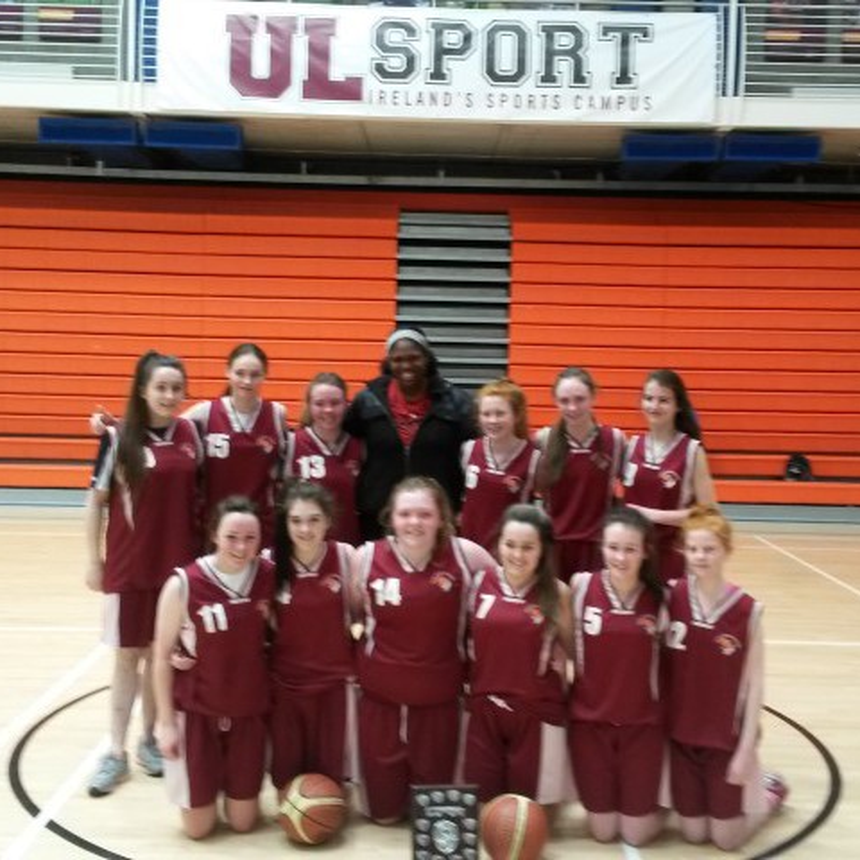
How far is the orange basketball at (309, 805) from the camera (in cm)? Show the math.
Opposite edges: (313, 773), (313, 846)
Actual span ≈ 23.4 cm
Span in the image = 846 - 773 = 73 px
Focal length ≈ 1020 px
Depth = focal length · actual span / span in the image = 1020 · 23.4 / 73 = 327.0 cm
